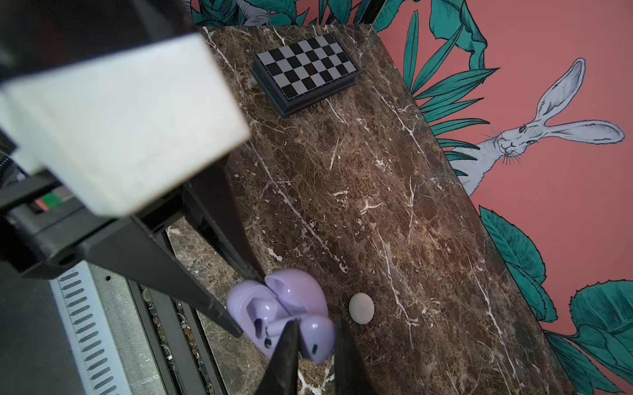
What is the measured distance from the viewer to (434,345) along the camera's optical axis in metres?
0.46

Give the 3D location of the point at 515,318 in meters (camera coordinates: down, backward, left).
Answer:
(0.279, -0.573, -0.525)

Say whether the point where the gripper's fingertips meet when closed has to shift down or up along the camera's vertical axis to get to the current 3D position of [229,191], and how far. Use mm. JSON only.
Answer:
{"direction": "up", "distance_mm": 56}

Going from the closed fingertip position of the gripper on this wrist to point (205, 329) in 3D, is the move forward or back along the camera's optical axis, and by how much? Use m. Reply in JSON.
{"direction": "forward", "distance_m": 0.231}

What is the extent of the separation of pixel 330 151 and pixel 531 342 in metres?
0.69

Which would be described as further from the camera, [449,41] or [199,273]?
[449,41]

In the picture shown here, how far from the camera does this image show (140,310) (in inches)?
12.01

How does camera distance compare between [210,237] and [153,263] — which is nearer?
[153,263]

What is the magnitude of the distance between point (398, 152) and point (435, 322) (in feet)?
1.25

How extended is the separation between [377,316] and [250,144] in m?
0.40

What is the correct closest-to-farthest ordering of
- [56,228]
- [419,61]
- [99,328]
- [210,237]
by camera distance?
[56,228] < [210,237] < [99,328] < [419,61]

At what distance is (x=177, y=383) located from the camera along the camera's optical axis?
0.984ft

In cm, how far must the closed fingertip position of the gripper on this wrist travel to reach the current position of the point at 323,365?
34.3

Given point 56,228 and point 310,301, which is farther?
point 310,301

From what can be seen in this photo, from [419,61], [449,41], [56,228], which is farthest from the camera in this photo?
[419,61]

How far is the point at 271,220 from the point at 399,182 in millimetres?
335

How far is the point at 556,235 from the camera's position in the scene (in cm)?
54.5

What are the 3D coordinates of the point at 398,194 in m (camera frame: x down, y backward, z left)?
(-0.019, -0.543, -0.209)

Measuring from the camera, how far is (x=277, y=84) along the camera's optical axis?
45.4 cm

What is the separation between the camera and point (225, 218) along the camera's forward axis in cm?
11.7

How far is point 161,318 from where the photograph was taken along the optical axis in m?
0.31

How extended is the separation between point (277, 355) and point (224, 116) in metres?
0.07

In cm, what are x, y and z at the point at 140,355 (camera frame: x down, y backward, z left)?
(18.8, -29.2, 22.9)

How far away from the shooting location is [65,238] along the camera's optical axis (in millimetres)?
80

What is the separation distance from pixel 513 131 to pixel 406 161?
256 millimetres

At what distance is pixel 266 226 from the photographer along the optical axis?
0.40 metres

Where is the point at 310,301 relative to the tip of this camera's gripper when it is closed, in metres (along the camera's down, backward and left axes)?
(-0.003, -0.019, 0.002)
